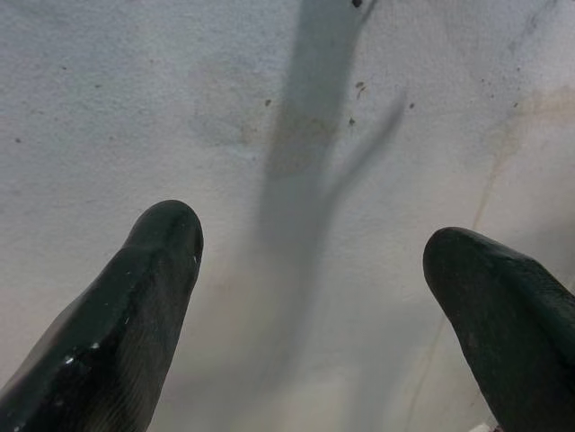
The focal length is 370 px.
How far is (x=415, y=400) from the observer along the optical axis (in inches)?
23.06

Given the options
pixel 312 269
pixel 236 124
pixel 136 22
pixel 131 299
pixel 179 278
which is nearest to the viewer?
pixel 131 299

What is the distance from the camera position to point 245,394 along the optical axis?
39.6cm

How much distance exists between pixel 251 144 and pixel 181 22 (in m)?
0.084

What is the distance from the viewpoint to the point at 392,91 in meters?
0.275

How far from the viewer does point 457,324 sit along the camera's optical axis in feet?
0.288

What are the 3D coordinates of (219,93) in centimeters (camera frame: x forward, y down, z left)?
(22.5, -7.4, 4.4)

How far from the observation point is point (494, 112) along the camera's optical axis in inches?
13.00

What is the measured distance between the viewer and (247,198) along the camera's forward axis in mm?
272

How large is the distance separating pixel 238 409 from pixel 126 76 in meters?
0.360

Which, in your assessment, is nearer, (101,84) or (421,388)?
(101,84)

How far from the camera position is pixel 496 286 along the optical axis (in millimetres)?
73

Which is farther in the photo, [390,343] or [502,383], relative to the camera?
[390,343]

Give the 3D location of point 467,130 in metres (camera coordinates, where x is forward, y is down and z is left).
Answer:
(0.329, -0.075, -0.160)

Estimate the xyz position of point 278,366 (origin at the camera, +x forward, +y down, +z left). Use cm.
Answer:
(39.4, 16.5, 1.3)

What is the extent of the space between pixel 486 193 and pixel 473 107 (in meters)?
0.112

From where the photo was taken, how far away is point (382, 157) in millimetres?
304

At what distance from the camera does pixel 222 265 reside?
294 millimetres

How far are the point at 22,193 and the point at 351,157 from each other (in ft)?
0.728

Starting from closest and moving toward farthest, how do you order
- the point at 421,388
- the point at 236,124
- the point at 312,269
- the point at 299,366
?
the point at 236,124 → the point at 312,269 → the point at 299,366 → the point at 421,388

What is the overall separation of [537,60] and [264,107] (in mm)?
250

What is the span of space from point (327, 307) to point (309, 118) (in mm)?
203
